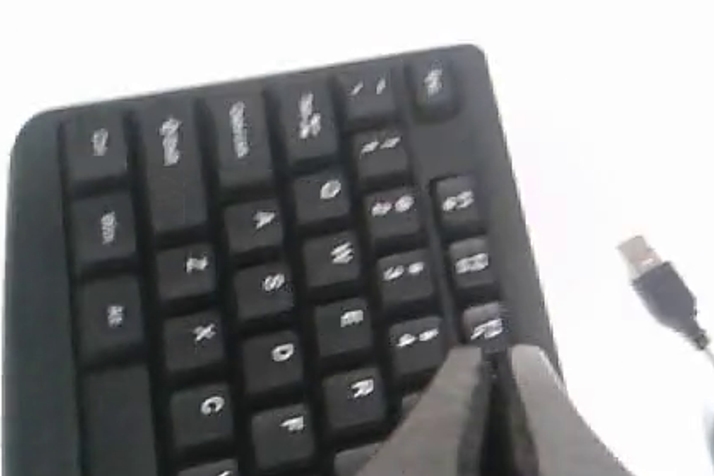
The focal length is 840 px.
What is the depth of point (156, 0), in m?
0.280
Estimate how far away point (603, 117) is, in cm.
28.6
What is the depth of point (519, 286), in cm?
24.0
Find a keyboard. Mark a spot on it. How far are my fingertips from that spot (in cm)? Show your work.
Where the fingertips would meet: pixel (494, 455), depth ≈ 12.0 cm
Keyboard: pixel (254, 261), depth ≈ 23.3 cm
Ahead = object depth - fingertip depth = 23.3 - 12.0 = 11.3 cm
Right of the fingertips ≈ -6.5 cm
Down from the fingertips ≈ -2.2 cm
Distance = √(ahead² + right² + down²) = √(11.3² + (-6.5)² + (-2.2)²) = 13.2 cm
